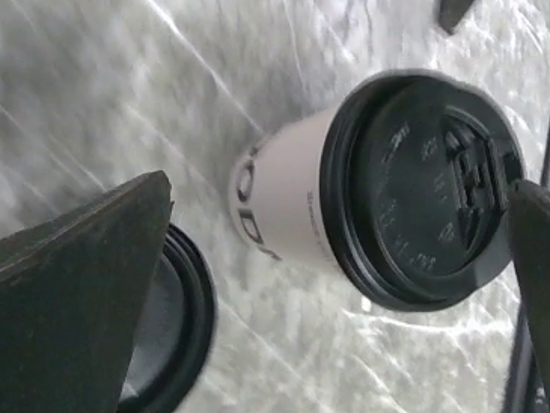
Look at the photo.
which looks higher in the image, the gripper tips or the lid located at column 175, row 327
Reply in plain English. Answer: In the image, the gripper tips appear higher than the lid located at column 175, row 327.
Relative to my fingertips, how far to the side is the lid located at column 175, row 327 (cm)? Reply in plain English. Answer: Laterally, the lid located at column 175, row 327 lies away from the gripper tips by 7.5cm to the left.
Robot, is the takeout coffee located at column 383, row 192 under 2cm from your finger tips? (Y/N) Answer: N
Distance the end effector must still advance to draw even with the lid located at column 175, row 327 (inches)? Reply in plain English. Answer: The approach-axis offset between the TCP and the lid located at column 175, row 327 is 0.5in.
